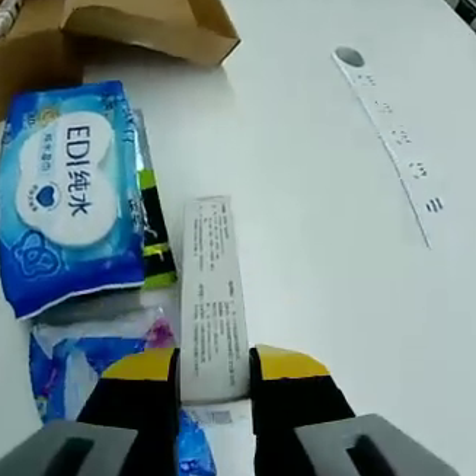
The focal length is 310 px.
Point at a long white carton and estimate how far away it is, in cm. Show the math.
Position in the image: (213, 293)
Edges: (181, 301), (242, 299)
Apparent size = √((242 − 181)² + (301 − 299)²) = 61 px
True size ≈ 2.7 cm
Depth = focal length × true size ÷ apparent size = 310 × 2.7 ÷ 61 = 13.7 cm
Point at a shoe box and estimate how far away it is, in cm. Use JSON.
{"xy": [89, 9], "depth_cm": 17.2}
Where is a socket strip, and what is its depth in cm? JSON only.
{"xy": [389, 140], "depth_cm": 28.3}
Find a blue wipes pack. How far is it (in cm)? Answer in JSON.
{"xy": [72, 211], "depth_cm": 18.3}
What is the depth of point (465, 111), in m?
0.329
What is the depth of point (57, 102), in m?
0.217
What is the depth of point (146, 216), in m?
0.228
